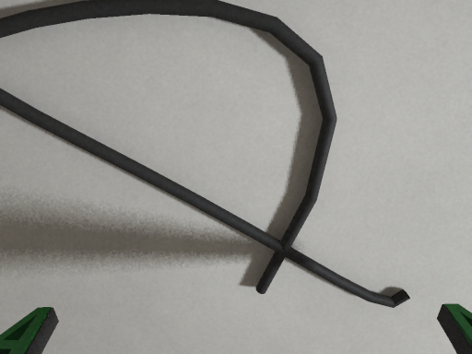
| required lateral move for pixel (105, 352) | Left |
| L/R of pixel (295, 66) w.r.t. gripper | Right |
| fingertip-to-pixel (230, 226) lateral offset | 0.005 meters to the left |
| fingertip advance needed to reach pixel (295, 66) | 0.022 meters |
